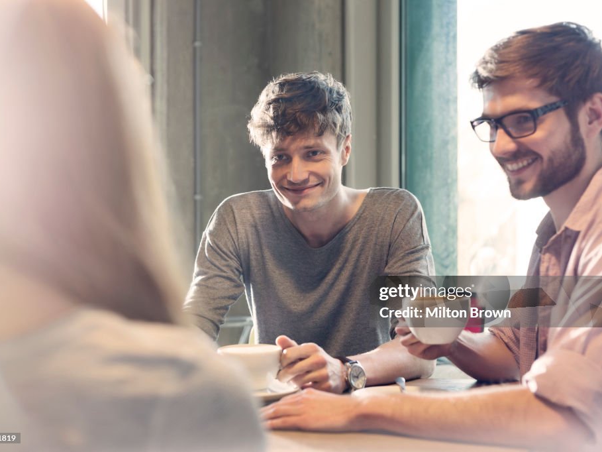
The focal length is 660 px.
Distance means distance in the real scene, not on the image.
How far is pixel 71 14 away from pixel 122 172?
8cm

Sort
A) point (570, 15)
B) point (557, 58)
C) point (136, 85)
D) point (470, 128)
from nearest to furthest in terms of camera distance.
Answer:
point (136, 85), point (557, 58), point (570, 15), point (470, 128)

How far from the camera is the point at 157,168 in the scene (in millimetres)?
351

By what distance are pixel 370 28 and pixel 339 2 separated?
117 millimetres

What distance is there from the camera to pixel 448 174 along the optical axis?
1.84 metres

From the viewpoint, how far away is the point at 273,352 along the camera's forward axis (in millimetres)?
769

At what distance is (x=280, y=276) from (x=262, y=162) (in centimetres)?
81

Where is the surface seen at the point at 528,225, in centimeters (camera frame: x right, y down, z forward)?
(52, 0, 152)

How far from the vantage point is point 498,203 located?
165 centimetres

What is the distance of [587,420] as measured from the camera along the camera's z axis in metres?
0.61

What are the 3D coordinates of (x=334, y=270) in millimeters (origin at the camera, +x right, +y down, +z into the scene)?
(64, 85, 1254)

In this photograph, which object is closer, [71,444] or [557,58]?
[71,444]

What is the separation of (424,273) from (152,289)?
872 mm

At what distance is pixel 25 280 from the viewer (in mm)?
286

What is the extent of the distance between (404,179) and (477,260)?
352mm

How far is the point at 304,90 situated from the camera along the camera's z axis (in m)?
1.24

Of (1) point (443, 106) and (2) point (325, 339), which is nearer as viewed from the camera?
(2) point (325, 339)

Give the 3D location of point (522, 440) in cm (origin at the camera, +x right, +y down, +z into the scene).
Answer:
(20, 19, 60)

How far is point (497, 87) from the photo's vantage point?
33.2 inches

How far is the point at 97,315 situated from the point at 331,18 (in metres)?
1.77

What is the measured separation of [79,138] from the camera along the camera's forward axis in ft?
1.01

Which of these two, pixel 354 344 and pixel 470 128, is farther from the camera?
pixel 470 128

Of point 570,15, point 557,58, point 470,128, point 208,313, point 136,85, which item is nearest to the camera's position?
point 136,85
